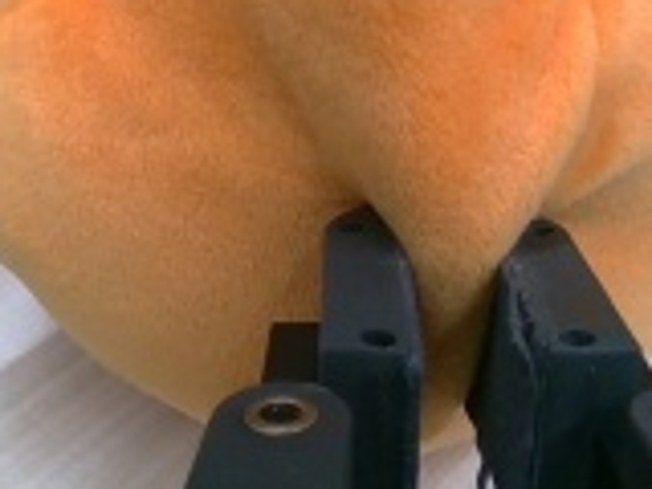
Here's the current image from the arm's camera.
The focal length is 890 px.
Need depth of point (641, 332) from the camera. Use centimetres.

about 12.7 centimetres

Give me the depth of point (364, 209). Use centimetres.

about 10.0 centimetres

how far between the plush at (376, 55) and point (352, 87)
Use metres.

about 0.004 metres

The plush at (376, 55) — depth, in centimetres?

about 8.9 centimetres

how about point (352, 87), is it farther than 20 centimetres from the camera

no

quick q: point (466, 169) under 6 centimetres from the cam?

no

